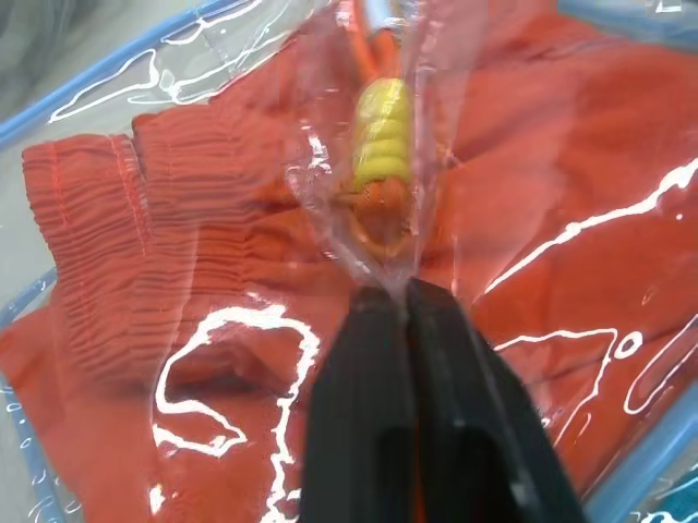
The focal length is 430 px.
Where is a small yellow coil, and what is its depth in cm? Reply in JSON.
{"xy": [384, 108], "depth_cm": 11.1}
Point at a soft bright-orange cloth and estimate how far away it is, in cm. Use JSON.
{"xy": [172, 226], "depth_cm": 12.1}
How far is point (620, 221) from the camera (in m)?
0.099
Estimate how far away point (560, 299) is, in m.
0.095
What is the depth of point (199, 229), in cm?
11.9
